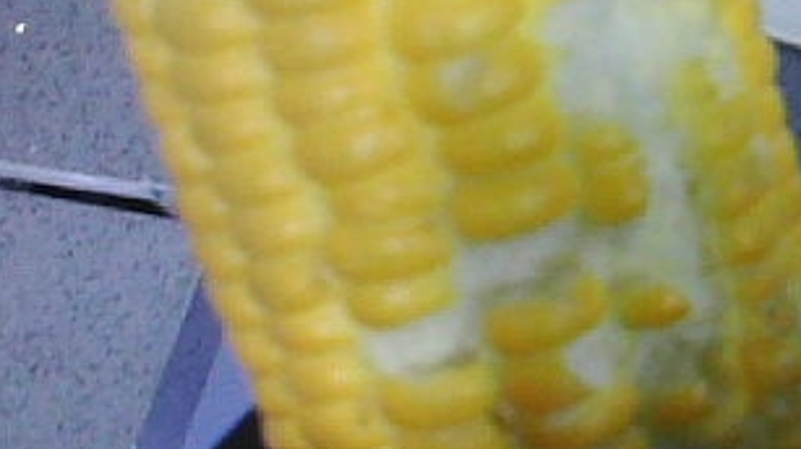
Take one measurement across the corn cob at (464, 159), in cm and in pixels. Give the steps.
Physical size ~ 4.4 cm
Opposite edges: (196, 240), (773, 66)
Apparent size = sqrt((773 - 196)**2 + (240 - 66)**2) = 603 px
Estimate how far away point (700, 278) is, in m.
0.09
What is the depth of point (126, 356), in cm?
46.5
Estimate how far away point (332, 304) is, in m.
0.09
